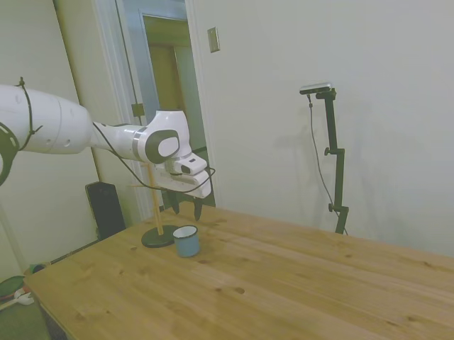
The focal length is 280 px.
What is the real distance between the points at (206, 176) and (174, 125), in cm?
16.9
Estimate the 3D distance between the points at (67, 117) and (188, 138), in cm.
34.0
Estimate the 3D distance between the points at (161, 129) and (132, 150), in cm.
9.2
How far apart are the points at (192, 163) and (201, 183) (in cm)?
6.1
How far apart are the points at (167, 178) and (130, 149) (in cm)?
18.6
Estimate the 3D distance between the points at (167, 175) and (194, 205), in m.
0.129
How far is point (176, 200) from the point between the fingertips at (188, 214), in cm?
6.1
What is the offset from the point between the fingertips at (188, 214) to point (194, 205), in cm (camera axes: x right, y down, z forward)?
2.7, -3.5, -5.4
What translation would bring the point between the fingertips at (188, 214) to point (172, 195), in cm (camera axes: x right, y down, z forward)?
-4.9, -6.1, -0.9
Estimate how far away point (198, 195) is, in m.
0.830
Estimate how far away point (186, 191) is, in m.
0.840
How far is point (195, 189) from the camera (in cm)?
81.3
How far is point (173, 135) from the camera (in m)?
0.722
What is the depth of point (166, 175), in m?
0.871
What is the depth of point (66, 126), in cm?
49.4
